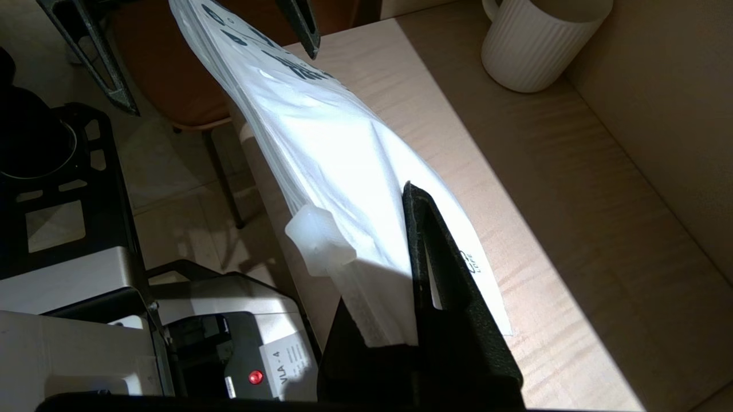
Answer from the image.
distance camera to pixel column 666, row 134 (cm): 34.2
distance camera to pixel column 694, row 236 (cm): 35.2
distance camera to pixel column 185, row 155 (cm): 118.4
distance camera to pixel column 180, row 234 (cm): 107.9
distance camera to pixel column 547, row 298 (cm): 31.7
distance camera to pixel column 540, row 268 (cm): 32.7
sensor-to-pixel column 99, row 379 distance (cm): 29.6
